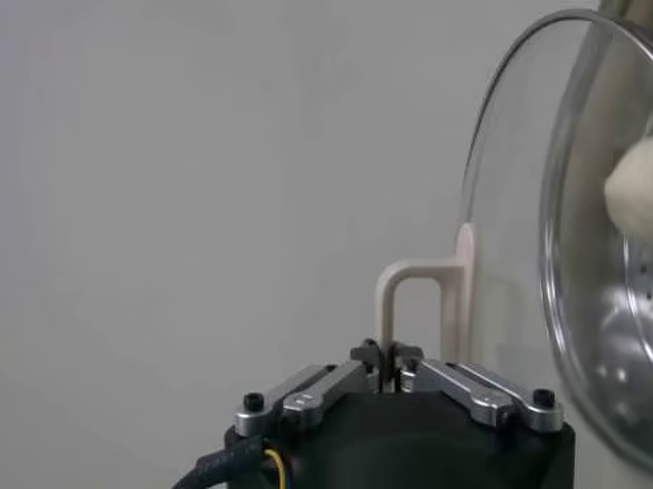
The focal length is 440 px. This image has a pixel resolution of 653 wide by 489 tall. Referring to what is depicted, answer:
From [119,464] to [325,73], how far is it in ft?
1.829

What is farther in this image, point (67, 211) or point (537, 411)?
point (67, 211)

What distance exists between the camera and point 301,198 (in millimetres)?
556

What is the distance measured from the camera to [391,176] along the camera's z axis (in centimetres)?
54.7

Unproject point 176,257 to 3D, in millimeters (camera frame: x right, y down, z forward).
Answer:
(-188, 16, 567)

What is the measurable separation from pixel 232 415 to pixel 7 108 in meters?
0.489

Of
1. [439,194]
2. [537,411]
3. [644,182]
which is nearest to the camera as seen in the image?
[537,411]

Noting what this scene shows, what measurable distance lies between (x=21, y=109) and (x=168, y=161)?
20.4cm

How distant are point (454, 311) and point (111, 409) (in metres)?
0.506

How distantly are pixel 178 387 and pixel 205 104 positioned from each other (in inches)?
14.16

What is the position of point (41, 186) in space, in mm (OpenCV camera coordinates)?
(-364, -74, 588)

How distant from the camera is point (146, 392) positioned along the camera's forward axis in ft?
1.847

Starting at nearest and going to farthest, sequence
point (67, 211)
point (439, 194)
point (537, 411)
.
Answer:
point (537, 411)
point (439, 194)
point (67, 211)

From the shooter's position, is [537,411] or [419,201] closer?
[537,411]

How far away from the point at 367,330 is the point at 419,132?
0.257m

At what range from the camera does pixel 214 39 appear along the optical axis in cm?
57.7

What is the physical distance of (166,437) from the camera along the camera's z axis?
559 millimetres

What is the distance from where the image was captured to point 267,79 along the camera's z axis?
0.568 metres

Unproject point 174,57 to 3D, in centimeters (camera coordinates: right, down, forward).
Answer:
(-19.4, -24.1, 58.0)

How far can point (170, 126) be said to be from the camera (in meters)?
0.576

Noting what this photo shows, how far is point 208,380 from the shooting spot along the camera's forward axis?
21.89 inches

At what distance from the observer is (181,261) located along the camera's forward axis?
566 millimetres

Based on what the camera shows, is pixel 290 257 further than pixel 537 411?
Yes
